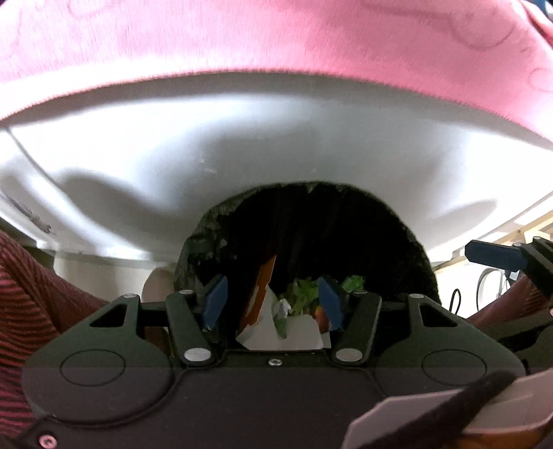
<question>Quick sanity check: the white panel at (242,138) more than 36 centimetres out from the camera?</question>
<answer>No.</answer>
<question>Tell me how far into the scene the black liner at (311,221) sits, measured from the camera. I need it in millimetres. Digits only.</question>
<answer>345</answer>
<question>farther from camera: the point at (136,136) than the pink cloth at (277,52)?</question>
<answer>Yes.</answer>
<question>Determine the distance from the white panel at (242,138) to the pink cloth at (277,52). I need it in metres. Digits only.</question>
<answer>0.133</answer>
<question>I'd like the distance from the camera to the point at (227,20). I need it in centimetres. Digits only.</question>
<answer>9.2</answer>
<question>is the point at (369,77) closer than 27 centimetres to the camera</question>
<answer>Yes.</answer>
